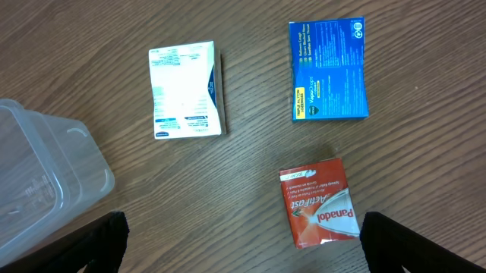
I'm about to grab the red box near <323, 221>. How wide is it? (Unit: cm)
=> 6.9 centimeters
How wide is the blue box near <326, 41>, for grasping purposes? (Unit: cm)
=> 7.5 centimeters
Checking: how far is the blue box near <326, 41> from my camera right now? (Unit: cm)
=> 27.3 centimeters
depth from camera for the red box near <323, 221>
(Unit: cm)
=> 26.8 centimeters
